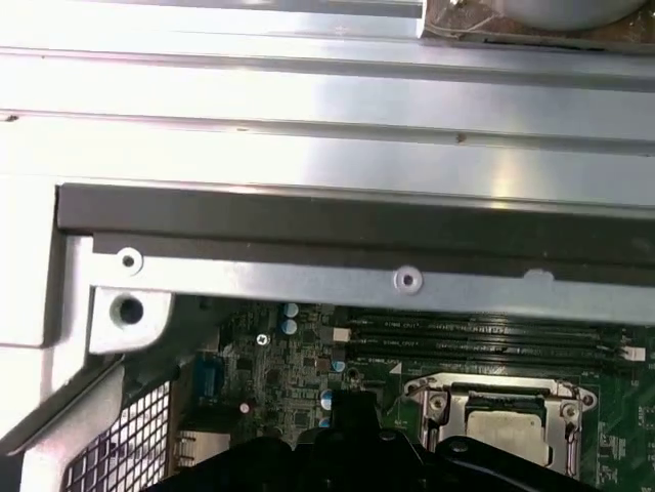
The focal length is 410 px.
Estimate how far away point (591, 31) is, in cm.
24.1
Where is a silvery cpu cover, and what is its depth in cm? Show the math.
Location: (490, 390)
Opposite edges: (403, 397), (581, 431)
Apparent size = √((581 − 403)² + (431 − 397)²) = 181 px
True size ≈ 9.4 cm
Distance from the camera = focal length × true size ÷ apparent size = 410 × 9.4 ÷ 181 = 21.3 cm
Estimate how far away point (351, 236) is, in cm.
7.1
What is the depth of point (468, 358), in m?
0.216
